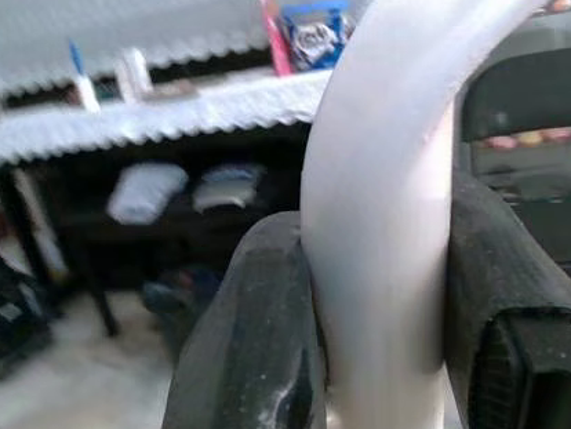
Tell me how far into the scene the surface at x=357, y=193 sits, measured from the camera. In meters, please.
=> 0.069 meters
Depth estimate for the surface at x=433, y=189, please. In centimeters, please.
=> 6.7 centimeters
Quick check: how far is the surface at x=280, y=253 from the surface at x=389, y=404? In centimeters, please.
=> 3.0 centimeters
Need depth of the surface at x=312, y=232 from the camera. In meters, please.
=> 0.078 meters
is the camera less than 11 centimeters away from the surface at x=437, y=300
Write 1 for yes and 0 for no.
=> 1
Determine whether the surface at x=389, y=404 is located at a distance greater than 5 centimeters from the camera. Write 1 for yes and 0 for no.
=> 1
